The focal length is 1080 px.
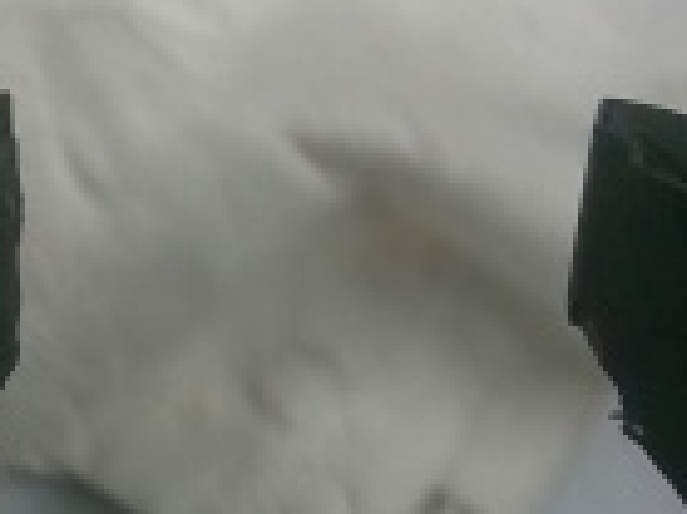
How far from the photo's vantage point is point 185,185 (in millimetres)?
113

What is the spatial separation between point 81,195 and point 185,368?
2.8 cm

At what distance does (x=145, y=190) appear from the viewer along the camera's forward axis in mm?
113

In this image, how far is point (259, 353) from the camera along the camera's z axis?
0.13 m

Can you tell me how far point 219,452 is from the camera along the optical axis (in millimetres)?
141

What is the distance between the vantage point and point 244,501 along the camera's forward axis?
0.486 feet

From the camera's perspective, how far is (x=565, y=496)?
182 millimetres

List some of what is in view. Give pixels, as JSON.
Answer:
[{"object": "garment", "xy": [269, 294]}]

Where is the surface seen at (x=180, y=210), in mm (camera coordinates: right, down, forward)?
(-18, -5, 114)

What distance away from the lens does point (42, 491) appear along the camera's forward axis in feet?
0.51

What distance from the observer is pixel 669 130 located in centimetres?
9.1

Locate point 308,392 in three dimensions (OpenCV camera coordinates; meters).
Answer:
(-0.005, 0.017, 0.141)
